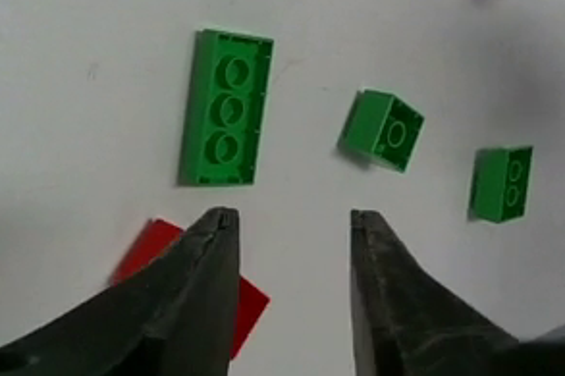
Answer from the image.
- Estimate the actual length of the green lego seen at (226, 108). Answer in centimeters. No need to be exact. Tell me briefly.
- Probably 6 centimetres.
